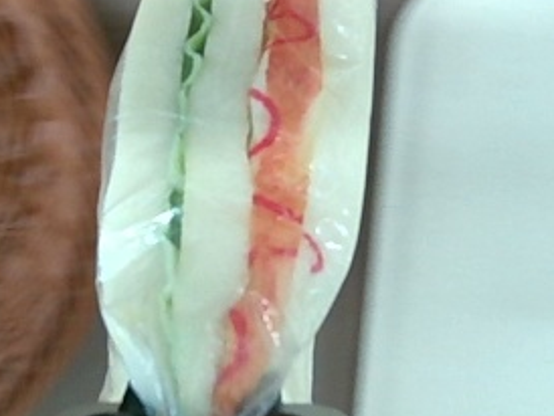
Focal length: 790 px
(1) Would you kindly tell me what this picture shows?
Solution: It shows a close-up of a plastic-wrapped sandwich at the gripper, between a brown rounded object and a white tray-like one.
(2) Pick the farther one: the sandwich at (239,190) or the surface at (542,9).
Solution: The surface at (542,9).
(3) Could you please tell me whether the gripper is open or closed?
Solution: Partly open, with its tips apart.
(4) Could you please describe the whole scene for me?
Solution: A sandwich in clear plastic wrap is in the middle of the view, with green and orange-red fillings showing between slices of white bread. A brown, rounded object is on the left and a white tray-like object is on the right, with a grey surface visible between them. Dark gripper tips can be seen at the bottom edge.
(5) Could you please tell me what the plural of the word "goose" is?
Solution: Geese.
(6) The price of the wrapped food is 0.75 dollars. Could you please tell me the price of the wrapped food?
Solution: The wrapped food costs 0.75 dollars.
